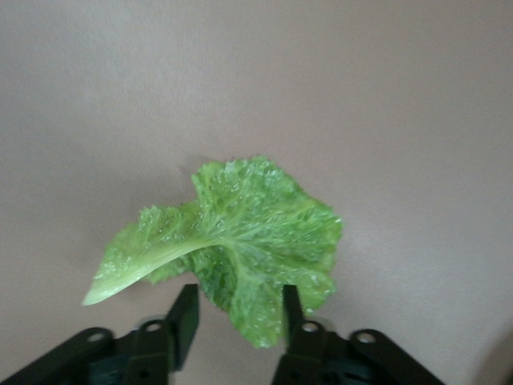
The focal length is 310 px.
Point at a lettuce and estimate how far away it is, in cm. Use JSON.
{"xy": [253, 236], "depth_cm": 21.7}
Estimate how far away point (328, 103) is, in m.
0.230
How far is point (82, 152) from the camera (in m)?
0.214
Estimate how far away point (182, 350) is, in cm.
13.2
